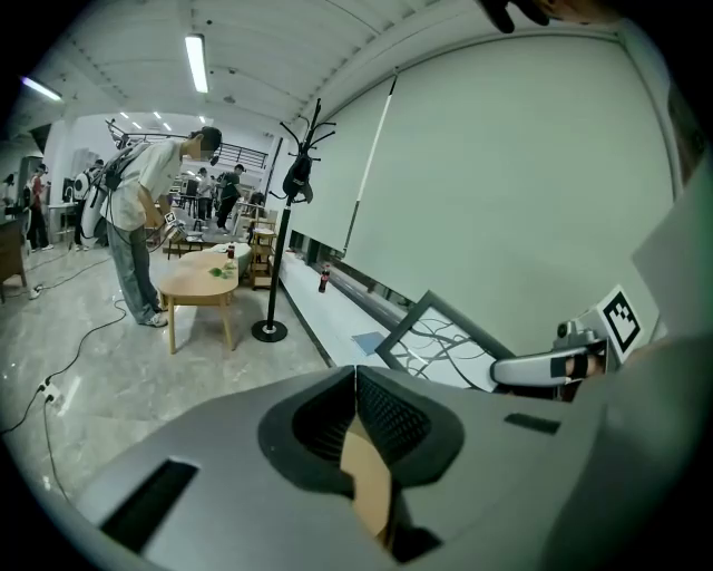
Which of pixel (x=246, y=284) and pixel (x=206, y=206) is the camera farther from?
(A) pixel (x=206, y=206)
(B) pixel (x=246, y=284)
(A)
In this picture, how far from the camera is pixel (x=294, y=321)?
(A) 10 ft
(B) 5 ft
(B)
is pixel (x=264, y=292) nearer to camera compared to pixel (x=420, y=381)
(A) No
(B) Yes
(A)
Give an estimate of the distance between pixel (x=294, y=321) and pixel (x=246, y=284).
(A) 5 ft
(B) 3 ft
(B)
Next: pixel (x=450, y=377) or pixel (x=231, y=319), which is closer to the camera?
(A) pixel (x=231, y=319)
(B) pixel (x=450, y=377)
(B)
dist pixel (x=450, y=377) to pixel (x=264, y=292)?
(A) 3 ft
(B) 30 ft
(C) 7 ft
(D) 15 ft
(C)
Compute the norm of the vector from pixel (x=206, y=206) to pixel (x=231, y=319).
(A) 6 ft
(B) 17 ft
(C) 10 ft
(B)
